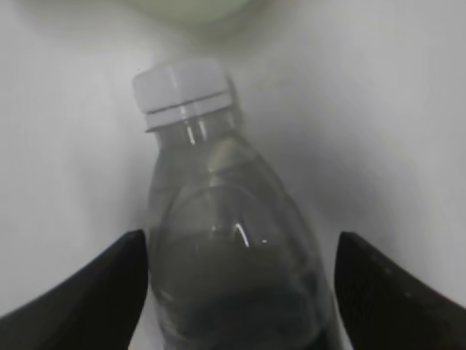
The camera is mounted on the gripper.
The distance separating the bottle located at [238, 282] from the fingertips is 0.6 inches.
